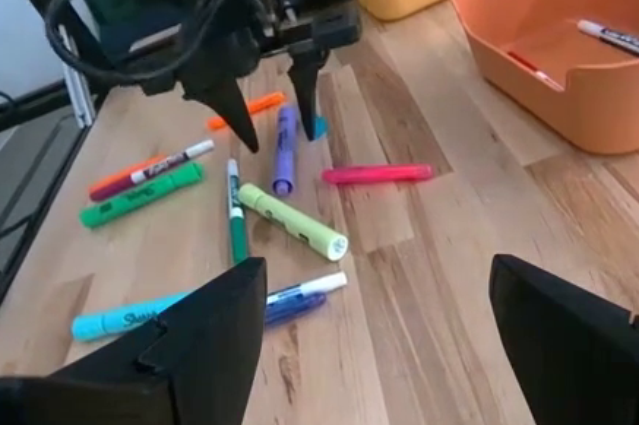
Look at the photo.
Turned upside down by a half turn, would the image show the pink marker at column 416, row 171 in its left half?
yes

If this image were rotated 180 degrees, which side of the purple marker at column 282, row 184 would the gripper be on, left or right?
left

Suppose wrapping paper unrolled sideways across the frame reached the pink marker at column 416, row 171 first and the purple marker at column 282, row 184 second. Which edge, right or left, did it start at?
right

